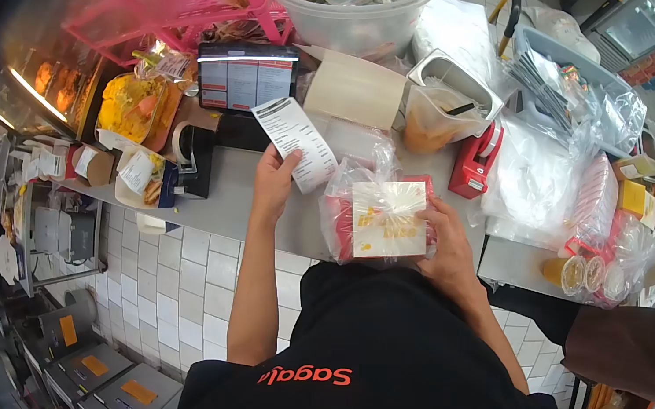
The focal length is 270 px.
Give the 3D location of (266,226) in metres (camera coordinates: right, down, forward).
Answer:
(-0.095, 0.034, 0.412)

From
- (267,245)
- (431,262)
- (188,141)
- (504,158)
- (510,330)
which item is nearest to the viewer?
(431,262)

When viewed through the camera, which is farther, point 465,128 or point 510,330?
point 510,330

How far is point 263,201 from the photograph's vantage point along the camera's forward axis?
41.2cm

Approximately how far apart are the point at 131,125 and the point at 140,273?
1455mm

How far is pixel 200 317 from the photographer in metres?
1.482

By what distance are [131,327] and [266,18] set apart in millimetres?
2268

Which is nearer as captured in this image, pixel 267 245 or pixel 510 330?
pixel 267 245

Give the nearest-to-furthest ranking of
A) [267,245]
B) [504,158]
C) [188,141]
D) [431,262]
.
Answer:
[431,262] → [267,245] → [504,158] → [188,141]

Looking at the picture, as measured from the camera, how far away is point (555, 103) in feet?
1.345

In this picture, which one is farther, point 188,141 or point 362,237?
point 188,141

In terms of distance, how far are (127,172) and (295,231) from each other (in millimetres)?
443

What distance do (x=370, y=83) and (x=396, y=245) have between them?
367 mm

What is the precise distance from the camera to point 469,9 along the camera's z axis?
0.507 meters

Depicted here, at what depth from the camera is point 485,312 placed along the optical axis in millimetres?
323

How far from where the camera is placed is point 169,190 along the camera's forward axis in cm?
56.9

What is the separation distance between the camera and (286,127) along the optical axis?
0.456m

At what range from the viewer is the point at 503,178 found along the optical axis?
0.461 m

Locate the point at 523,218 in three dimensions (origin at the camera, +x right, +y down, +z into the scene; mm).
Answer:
(412, 26, 465)

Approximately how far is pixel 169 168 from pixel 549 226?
886 millimetres

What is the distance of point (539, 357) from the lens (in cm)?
119.8

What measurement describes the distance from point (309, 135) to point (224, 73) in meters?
0.271

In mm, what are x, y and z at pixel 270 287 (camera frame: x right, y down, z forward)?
(-93, 131, 414)
